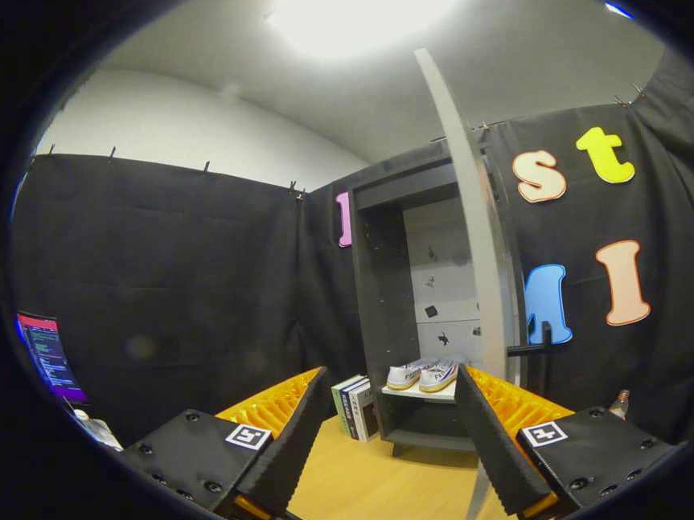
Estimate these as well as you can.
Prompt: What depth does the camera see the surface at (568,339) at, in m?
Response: Depth: 0.595 m.

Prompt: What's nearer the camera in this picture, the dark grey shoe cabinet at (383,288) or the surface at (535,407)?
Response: The surface at (535,407) is closest.

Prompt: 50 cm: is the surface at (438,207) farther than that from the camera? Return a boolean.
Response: True

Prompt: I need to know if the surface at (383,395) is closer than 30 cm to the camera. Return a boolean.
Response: False

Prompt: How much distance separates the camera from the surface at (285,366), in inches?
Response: Close to 44.1 in.

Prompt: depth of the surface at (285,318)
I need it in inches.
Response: It's about 47.2 in away.

